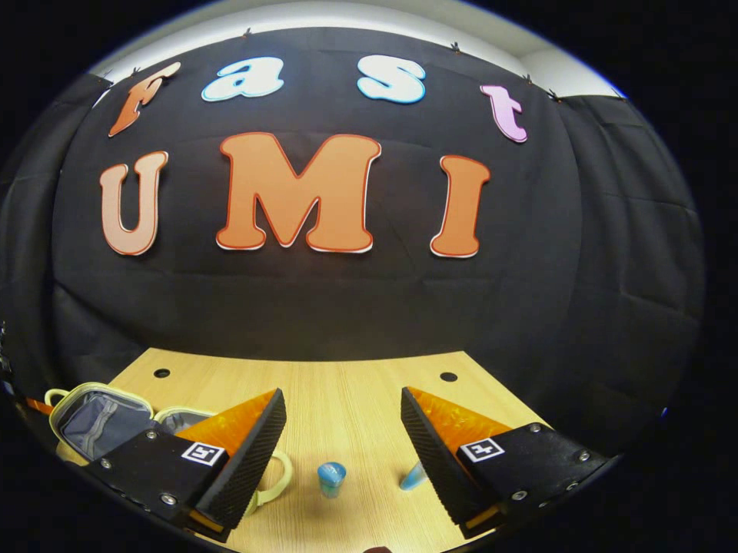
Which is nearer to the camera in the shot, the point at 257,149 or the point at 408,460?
the point at 408,460

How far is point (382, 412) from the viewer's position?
1.610ft

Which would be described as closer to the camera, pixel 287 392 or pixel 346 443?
pixel 346 443

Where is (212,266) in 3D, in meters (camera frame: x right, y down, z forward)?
(-0.373, -0.029, 0.512)

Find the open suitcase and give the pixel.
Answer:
(98, 422)

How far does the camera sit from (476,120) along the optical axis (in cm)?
52.9

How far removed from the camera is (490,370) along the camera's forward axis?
860 mm

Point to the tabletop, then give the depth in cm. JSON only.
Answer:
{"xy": [342, 383], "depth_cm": 59.4}

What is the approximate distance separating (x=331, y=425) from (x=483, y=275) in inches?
23.77

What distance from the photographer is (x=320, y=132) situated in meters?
0.457

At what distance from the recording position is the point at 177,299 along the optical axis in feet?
1.697

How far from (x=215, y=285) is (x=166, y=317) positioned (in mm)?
222

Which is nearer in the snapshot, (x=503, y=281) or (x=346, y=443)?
(x=346, y=443)

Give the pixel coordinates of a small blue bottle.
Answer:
(331, 477)

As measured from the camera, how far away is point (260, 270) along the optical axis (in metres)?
0.543

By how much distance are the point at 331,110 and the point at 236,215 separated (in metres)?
0.355

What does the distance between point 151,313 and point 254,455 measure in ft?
2.383

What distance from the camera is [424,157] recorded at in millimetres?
533

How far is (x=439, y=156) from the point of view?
540 mm

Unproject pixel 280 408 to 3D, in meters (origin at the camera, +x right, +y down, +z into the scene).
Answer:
(-0.052, 0.092, 0.124)
